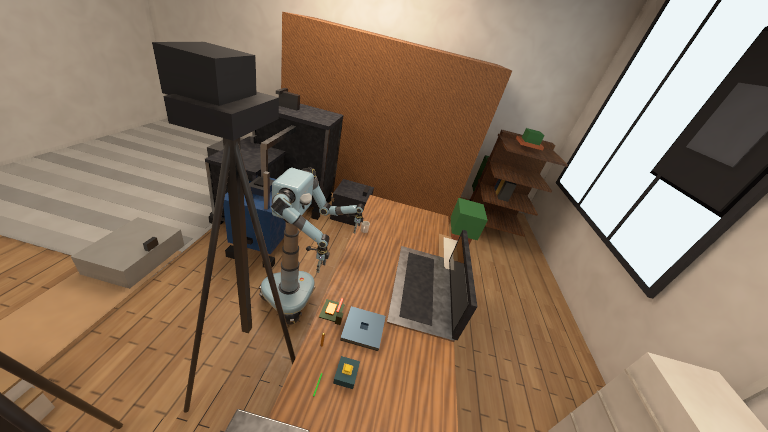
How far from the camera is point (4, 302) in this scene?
2381 mm

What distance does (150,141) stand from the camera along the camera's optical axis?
503.7 centimetres

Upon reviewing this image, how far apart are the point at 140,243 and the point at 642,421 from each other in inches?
166.89

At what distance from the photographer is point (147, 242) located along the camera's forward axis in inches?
109.31

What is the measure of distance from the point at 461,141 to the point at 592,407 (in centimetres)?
321.4

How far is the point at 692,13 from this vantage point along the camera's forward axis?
306.4cm

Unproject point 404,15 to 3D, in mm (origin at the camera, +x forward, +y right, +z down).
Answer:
(4453, 318, -3105)

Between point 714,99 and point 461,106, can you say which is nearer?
point 714,99

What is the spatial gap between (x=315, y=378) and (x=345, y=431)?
0.317 m

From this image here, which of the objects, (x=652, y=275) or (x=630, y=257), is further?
(x=630, y=257)

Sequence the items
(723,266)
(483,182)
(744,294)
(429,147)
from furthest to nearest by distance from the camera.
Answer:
(483,182) > (429,147) > (723,266) > (744,294)

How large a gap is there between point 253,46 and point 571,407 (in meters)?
6.666

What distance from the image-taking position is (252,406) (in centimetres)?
214.7

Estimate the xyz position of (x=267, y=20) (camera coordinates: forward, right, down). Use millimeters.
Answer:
(4800, -1945, -3264)

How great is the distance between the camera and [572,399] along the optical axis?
8.962ft

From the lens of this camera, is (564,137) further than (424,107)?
Yes

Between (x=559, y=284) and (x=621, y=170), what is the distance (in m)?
1.696

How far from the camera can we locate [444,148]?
421.1 cm

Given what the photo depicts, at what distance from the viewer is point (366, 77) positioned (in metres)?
3.889

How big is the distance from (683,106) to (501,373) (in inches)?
126.46

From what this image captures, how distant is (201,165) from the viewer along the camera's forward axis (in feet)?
15.536

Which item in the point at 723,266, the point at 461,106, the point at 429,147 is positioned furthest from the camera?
the point at 429,147

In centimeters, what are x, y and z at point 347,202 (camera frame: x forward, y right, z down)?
(408.3, -51.8, -19.2)
